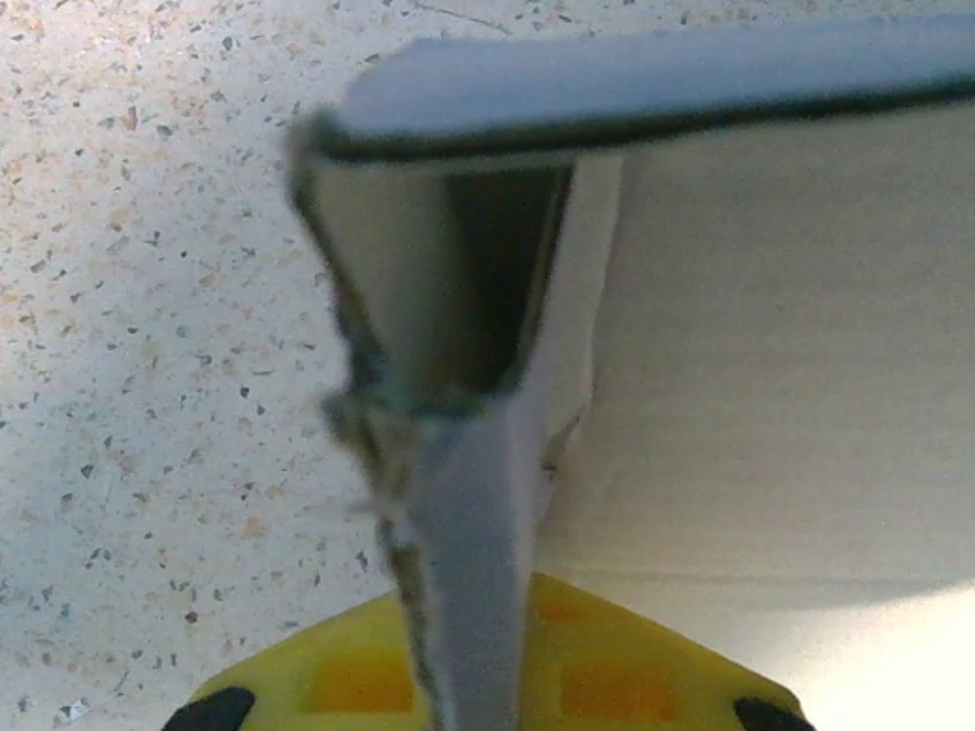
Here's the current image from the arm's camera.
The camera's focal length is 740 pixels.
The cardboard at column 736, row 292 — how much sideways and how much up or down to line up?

right by 1.7 inches and up by 0.9 inches

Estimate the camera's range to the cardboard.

5.1 inches

